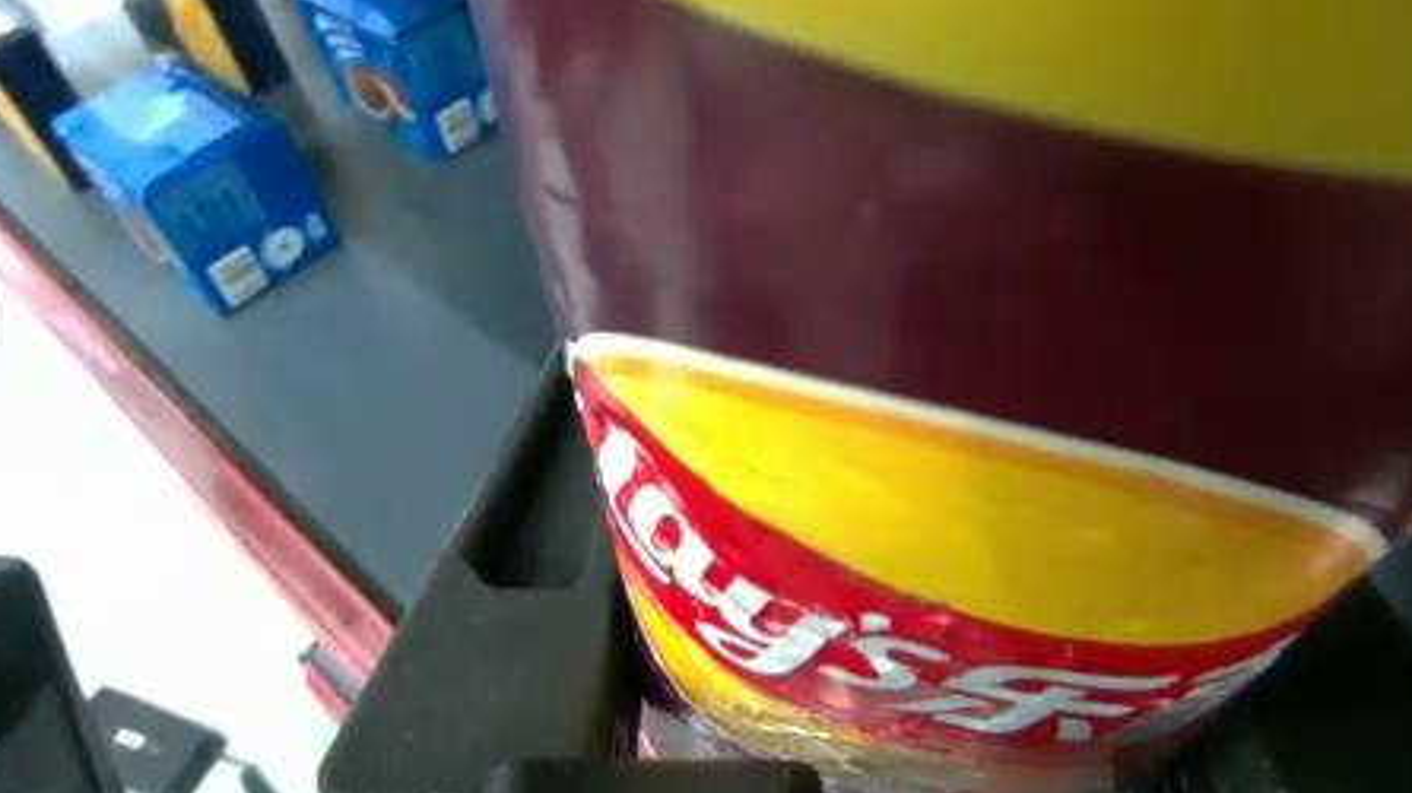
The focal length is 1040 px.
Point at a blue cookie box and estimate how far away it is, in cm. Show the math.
Pixel: (191, 160)
Edges: (134, 78), (278, 280)
Span in the image = sqrt((278 - 134)^2 + (280 - 78)^2) = 248 px
Physical span: about 13.5 cm
Distance from the camera = focal length * physical span / span in the image = 1040 * 13.5 / 248 = 56.6 cm
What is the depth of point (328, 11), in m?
0.637
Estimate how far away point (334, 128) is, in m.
0.707
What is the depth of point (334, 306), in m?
0.588
